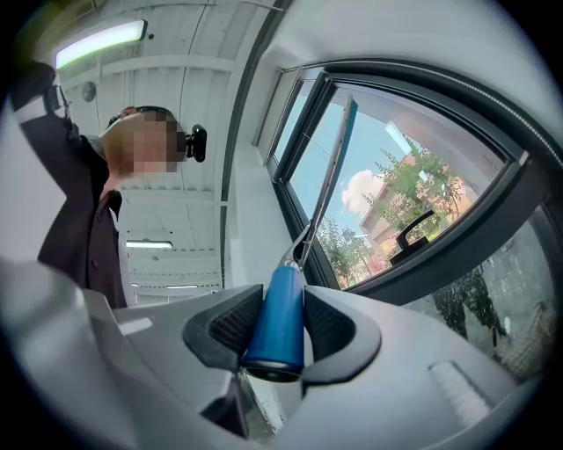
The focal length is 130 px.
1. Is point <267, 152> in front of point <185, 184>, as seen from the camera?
Yep.
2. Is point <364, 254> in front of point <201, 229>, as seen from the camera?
Yep.
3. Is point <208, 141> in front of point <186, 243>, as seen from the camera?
Yep.
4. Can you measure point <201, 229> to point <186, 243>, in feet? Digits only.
2.1
